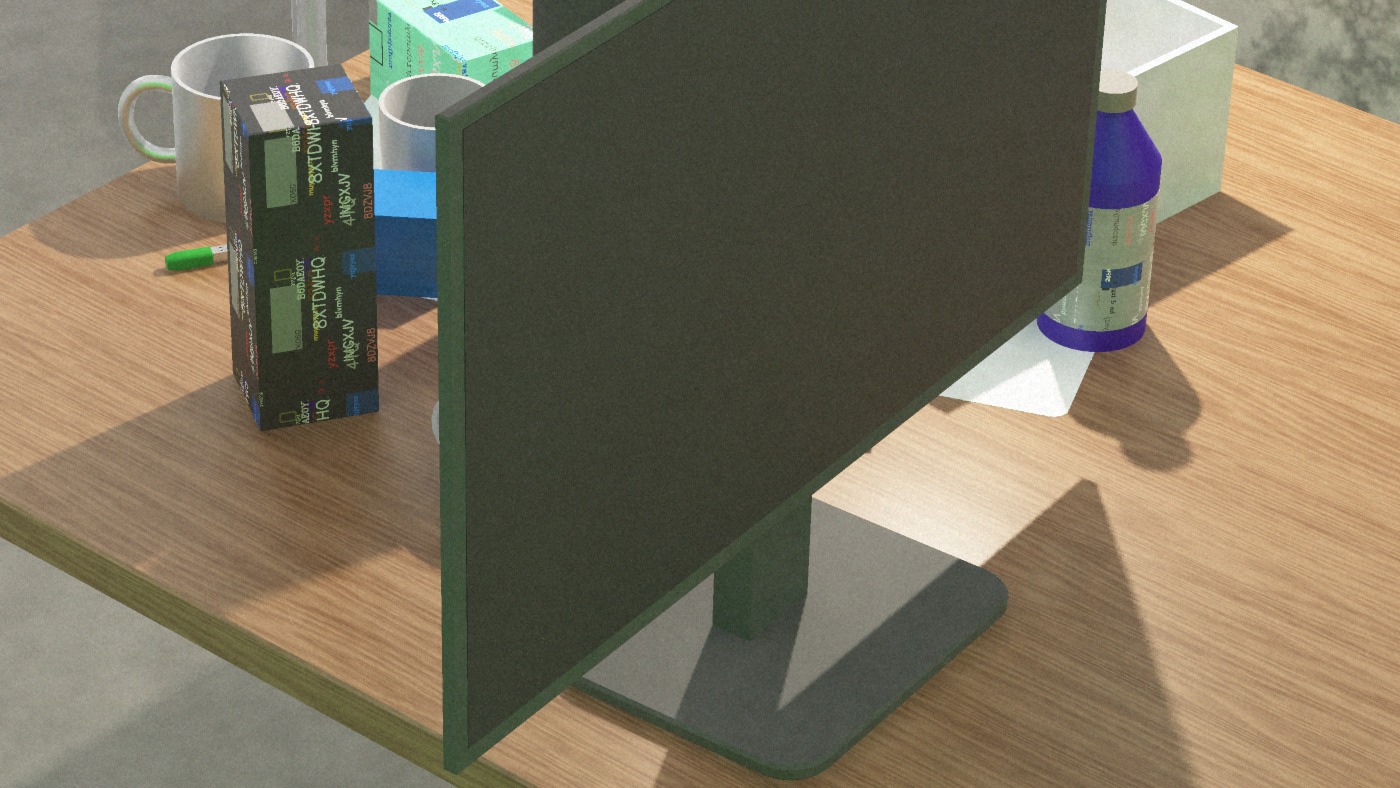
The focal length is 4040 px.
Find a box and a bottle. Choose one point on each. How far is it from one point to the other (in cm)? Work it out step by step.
Box: at (301, 245), depth ≈ 230.7 cm
Bottle: at (1113, 230), depth ≈ 241.5 cm
Offset in the image plane ≈ 47.4 cm
Depth offset = 241.5 - 230.7 = 10.8 cm
Total distance = √(offset in the image plane² + depth offset²) = √(47.4² + 10.8²) = 48.6 cm
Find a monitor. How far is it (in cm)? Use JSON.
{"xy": [734, 350], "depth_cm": 204.1}
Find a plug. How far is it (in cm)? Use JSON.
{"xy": [196, 258], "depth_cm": 251.3}
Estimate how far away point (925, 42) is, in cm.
209.9
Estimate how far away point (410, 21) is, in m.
2.640
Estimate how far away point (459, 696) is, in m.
1.933
